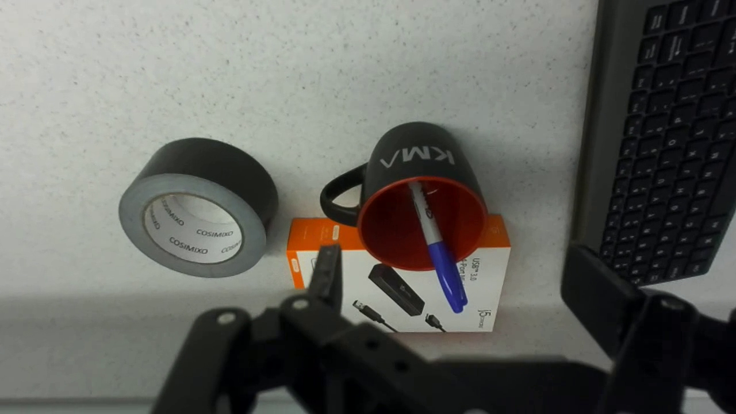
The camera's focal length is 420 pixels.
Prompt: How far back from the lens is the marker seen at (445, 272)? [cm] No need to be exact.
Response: The depth is 30 centimeters.

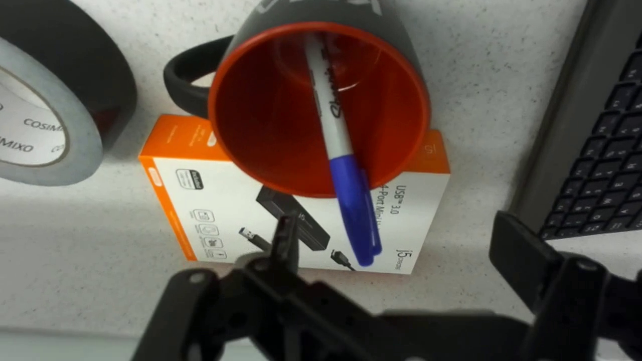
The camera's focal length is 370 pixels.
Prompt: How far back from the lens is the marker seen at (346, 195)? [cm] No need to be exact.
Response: The depth is 16 centimeters.

